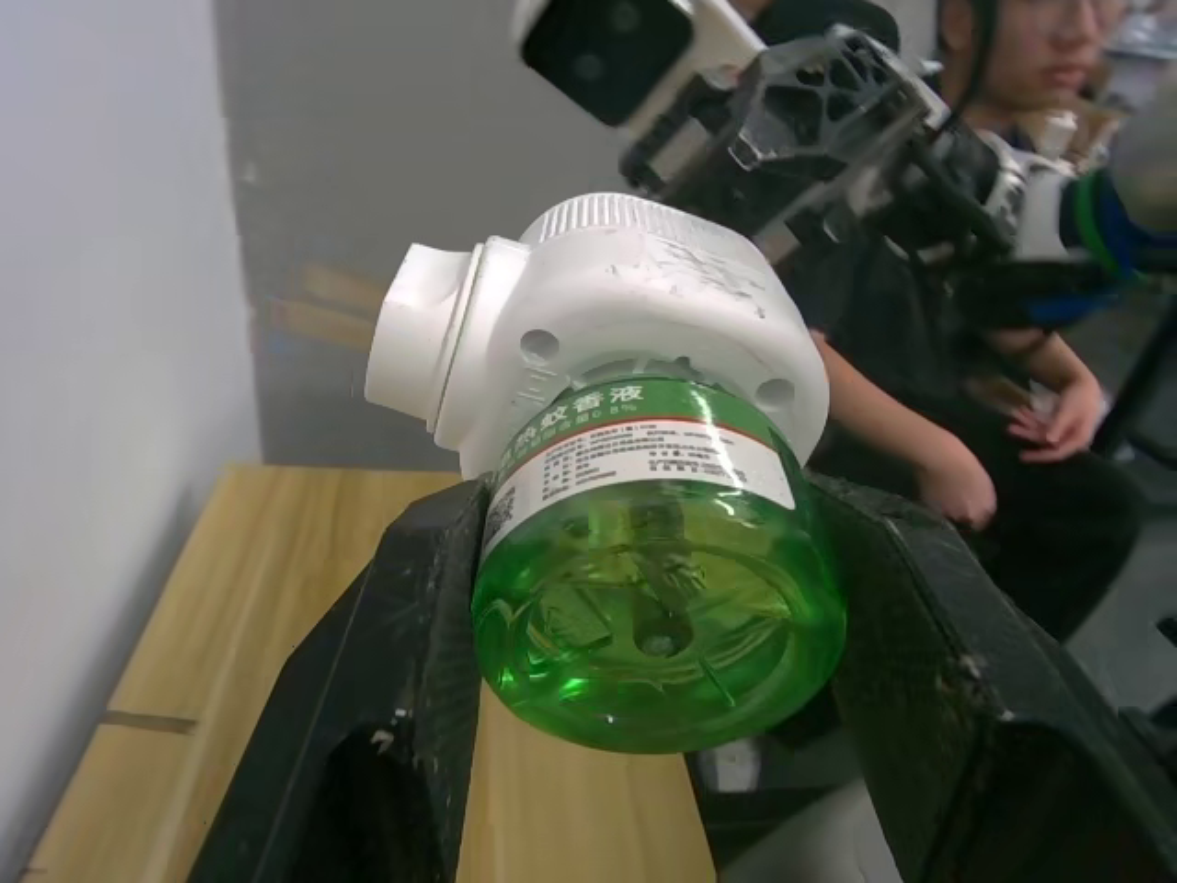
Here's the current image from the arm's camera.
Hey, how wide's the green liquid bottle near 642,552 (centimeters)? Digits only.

4

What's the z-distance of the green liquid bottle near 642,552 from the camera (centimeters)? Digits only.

7

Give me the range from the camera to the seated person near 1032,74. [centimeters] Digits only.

90

